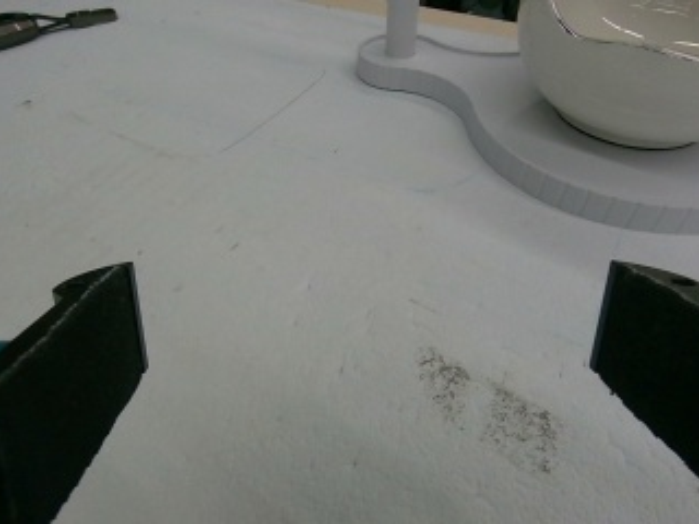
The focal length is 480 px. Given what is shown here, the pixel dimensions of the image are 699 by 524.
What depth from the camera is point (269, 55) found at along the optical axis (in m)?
0.36

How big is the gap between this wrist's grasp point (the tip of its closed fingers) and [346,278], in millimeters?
90

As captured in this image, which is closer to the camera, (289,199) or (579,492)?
(579,492)

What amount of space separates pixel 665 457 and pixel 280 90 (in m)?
0.28

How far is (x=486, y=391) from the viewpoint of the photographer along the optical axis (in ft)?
0.55

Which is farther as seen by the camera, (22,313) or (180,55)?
(180,55)

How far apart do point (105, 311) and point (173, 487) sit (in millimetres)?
91

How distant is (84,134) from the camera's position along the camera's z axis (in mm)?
284

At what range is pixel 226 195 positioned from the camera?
0.792ft

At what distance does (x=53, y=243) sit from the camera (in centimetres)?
21.7

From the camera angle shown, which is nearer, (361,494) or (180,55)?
(361,494)

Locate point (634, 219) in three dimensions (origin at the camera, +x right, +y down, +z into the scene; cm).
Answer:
(12.7, -1.9, 22.0)

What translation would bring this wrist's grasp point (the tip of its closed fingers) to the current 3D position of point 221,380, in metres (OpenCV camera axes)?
(-0.047, 0.037, 0.056)

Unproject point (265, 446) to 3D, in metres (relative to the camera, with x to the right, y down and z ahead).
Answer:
(-0.028, 0.060, 0.153)

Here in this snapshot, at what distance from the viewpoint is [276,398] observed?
165 millimetres

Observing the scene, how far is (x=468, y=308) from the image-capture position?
0.19m

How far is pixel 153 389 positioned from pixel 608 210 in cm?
20.7

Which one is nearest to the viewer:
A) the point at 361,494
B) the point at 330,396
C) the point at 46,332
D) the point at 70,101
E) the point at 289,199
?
the point at 46,332

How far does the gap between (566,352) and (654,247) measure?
0.08 meters

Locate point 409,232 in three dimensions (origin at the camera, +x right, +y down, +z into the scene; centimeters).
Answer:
(2.7, -1.4, 22.3)

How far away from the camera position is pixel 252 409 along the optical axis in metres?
0.16

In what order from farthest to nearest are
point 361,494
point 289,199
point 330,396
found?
point 289,199
point 330,396
point 361,494

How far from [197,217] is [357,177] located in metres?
0.09

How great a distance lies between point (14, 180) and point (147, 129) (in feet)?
0.26

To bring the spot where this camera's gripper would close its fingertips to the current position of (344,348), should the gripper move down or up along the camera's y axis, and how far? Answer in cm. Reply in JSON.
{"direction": "down", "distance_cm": 2.6}

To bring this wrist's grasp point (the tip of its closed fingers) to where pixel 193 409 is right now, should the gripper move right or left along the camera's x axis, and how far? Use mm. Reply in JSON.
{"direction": "left", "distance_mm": 55}

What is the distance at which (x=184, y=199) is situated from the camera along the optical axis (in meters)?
0.24
